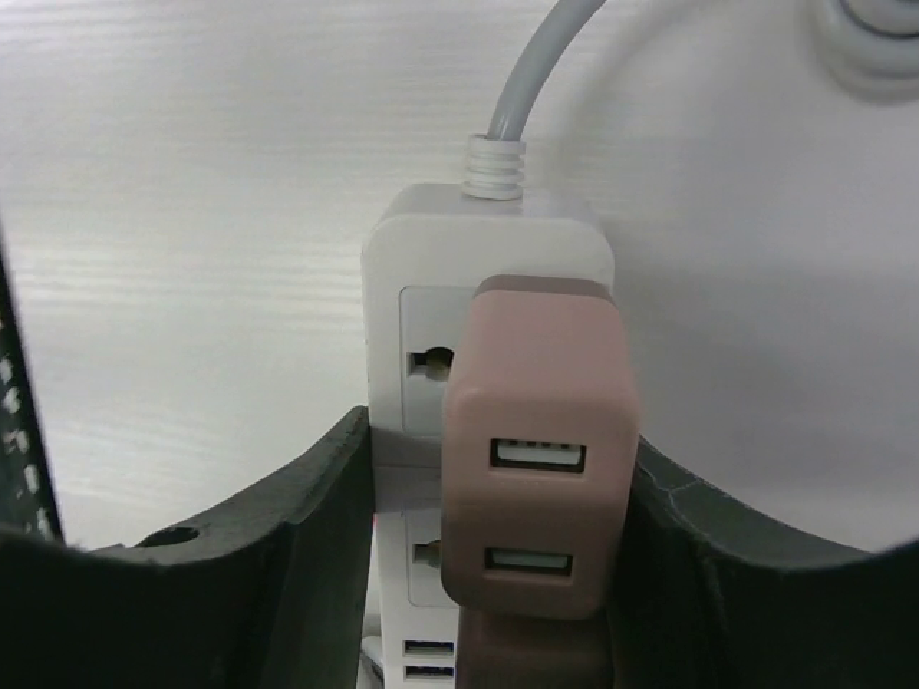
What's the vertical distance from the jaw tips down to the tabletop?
4.5 centimetres.
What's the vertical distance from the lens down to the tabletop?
17.9 centimetres.
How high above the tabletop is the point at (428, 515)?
6.1 centimetres.
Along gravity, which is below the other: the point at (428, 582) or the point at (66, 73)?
The point at (66, 73).
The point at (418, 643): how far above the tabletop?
5.3 centimetres.
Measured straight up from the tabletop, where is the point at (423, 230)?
6.3 centimetres.
